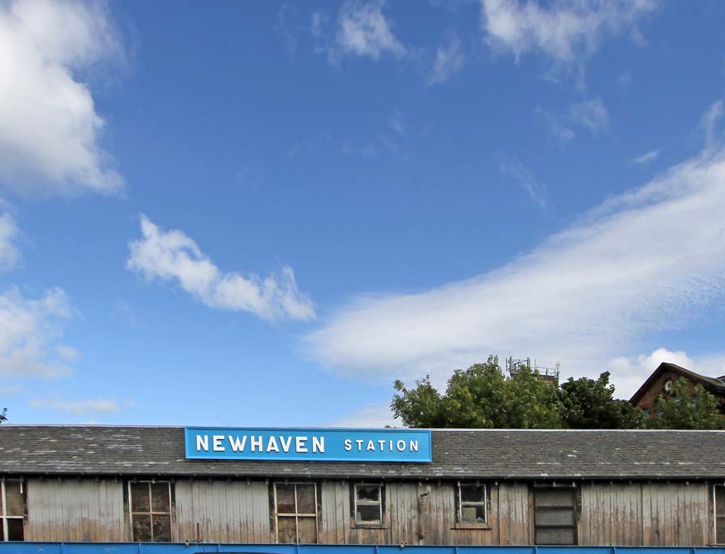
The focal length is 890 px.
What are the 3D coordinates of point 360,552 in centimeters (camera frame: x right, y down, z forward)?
(-2, 573, 1870)

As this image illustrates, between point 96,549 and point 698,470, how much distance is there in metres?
13.8

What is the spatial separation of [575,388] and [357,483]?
26.4 metres

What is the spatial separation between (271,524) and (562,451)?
7.27 m

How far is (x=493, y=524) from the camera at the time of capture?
69.9ft

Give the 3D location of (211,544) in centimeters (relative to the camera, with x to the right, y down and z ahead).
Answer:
(-328, 586, 1986)

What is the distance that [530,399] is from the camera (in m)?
44.2

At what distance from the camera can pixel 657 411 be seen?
46.5 metres

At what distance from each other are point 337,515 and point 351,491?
0.66 meters

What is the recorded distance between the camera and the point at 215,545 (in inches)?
758

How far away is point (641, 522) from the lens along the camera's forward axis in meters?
21.2

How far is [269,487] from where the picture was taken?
70.4 ft

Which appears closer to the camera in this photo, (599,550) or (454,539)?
(599,550)

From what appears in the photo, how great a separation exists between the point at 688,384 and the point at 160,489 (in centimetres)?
3571

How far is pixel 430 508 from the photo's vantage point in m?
21.4

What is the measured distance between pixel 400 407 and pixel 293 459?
30413 millimetres

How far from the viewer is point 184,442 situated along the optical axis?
22.1 metres

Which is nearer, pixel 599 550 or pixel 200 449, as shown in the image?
pixel 599 550

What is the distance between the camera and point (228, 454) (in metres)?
21.5

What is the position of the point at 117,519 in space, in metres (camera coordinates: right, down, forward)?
(-5.69, 5.69, 21.36)
